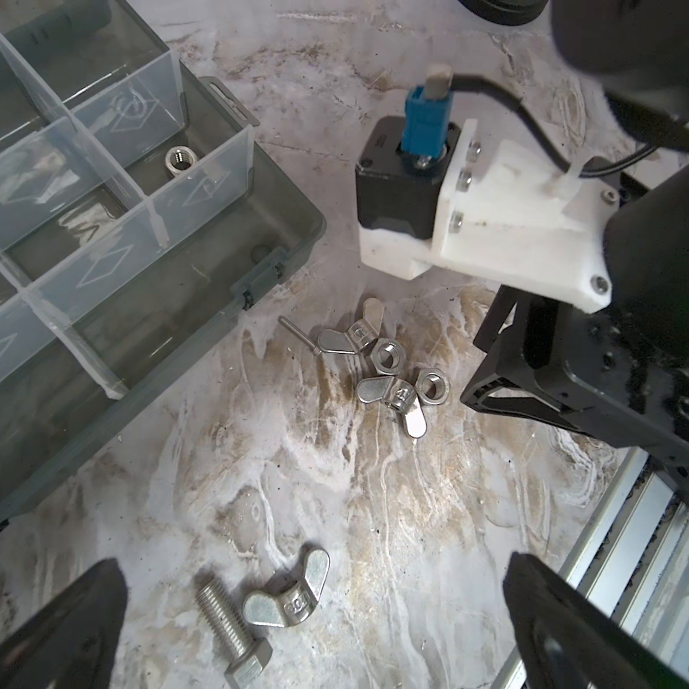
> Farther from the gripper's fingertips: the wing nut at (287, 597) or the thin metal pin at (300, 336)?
The thin metal pin
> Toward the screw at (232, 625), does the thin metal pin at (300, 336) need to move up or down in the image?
Down
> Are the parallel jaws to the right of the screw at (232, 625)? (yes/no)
Yes
